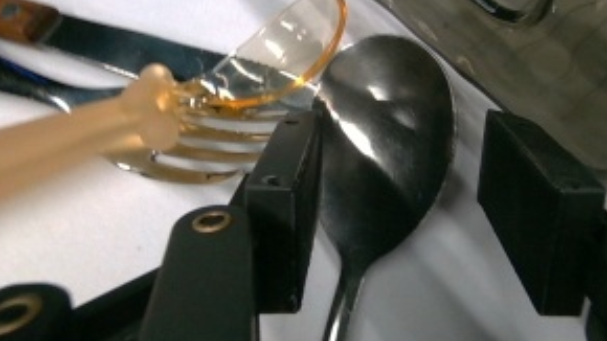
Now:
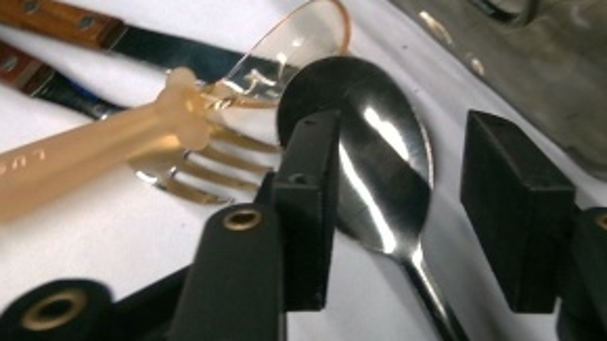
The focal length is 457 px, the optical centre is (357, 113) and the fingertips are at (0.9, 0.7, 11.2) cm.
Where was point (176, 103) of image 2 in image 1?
[145, 100]
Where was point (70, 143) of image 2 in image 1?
[14, 137]
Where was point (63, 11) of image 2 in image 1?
out of view
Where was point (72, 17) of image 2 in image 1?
out of view
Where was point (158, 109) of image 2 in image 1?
[124, 106]
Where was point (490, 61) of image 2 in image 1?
[482, 60]
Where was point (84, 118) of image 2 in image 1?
[34, 105]
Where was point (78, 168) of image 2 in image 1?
[25, 171]
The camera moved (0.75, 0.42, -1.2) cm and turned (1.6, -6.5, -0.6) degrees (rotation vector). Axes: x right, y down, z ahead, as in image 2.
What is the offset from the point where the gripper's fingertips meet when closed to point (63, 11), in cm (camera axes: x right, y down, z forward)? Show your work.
Same point in image 1: out of view, so can't triangulate
Depth by eye ≈ 16.2 cm
Right of the camera = (x - centre x) × depth / focal length = (63 - 357) × 16.2 / 457 = -10.4 cm
Down from the camera = (y - centre y) × depth / focal length = (11 - 113) × 16.2 / 457 = -3.6 cm
From the fingertips = (right, down, depth) - fingertips = (-10.4, -3.6, 16.2) - (0.9, 0.7, 11.2) = (-11.3, -4.3, 5.0) cm
Would closing now pinch that exact spot? no
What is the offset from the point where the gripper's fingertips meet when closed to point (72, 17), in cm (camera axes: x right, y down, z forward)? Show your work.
Same point in image 1: out of view, so can't triangulate
Depth by eye ≈ 15.9 cm
Right of the camera = (x - centre x) × depth / focal length = (72 - 357) × 15.9 / 457 = -9.9 cm
Down from the camera = (y - centre y) × depth / focal length = (17 - 113) × 15.9 / 457 = -3.3 cm
From the fingertips = (right, down, depth) - fingertips = (-9.9, -3.3, 15.9) - (0.9, 0.7, 11.2) = (-10.8, -4.0, 4.7) cm
Would closing now pinch that exact spot? no
